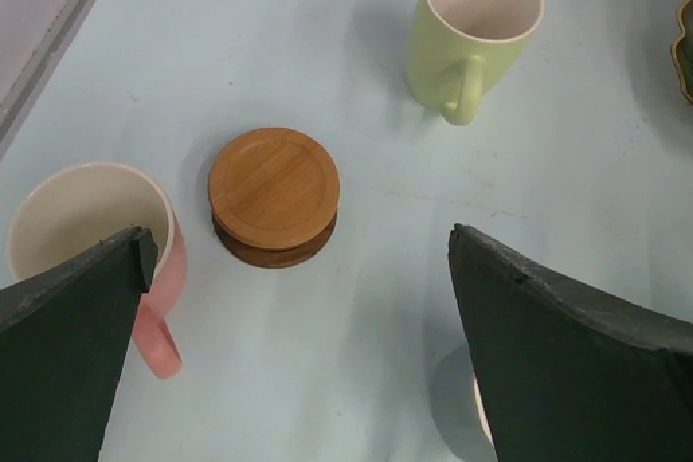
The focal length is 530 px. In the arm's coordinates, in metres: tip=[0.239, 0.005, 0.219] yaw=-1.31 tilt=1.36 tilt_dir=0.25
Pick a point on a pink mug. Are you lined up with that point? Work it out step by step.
Pink mug: at (85, 203)
Where the gripper would land if lowered straight down: (289, 361)
Offset right in the image ≈ -0.116 m
Offset up in the image ≈ 0.073 m
Image right, in the arm's axes = (cos(yaw), sin(yaw)) = (cos(-1.31), sin(-1.31)) = (0.258, -0.966)
Image up, in the arm's axes = (-sin(yaw), cos(yaw)) = (0.966, 0.258)
Move = offset right · image right + offset up · image up = -0.116 · (0.258, -0.966) + 0.073 · (0.966, 0.258) = (0.041, 0.131) m
Goal = tip + move = (0.239, 0.005) + (0.041, 0.131) = (0.280, 0.136) m
Distance to move = √(0.041² + 0.131²) = 0.137 m
Lined up (within 0.02 m)? 0.137 ≥ 0.02, so no
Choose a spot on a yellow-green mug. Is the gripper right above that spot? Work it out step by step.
Yellow-green mug: at (478, 14)
Where the gripper would land if lowered straight down: (289, 361)
Offset right in the image ≈ 0.141 m
Offset up in the image ≈ 0.238 m
Image right, in the arm's axes = (cos(yaw), sin(yaw)) = (cos(-1.31), sin(-1.31)) = (0.258, -0.966)
Image up, in the arm's axes = (-sin(yaw), cos(yaw)) = (0.966, 0.258)
Move = offset right · image right + offset up · image up = 0.141 · (0.258, -0.966) + 0.238 · (0.966, 0.258) = (0.266, -0.075) m
Goal = tip + move = (0.239, 0.005) + (0.266, -0.075) = (0.505, -0.070) m
Distance to move = √(0.266² + (-0.075)²) = 0.276 m
Lined up (within 0.02 m)? 0.276 ≥ 0.02, so no
